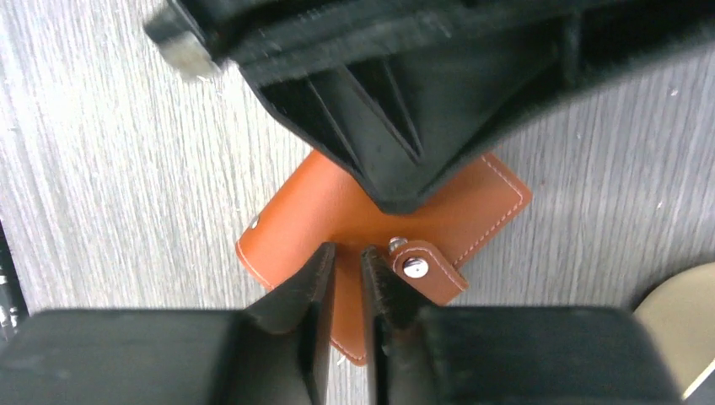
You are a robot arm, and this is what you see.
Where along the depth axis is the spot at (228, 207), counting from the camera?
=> ~169 millimetres.
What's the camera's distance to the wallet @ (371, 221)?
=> ~147 millimetres.
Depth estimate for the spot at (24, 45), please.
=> ~156 millimetres.
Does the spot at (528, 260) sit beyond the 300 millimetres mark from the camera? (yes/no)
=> No.
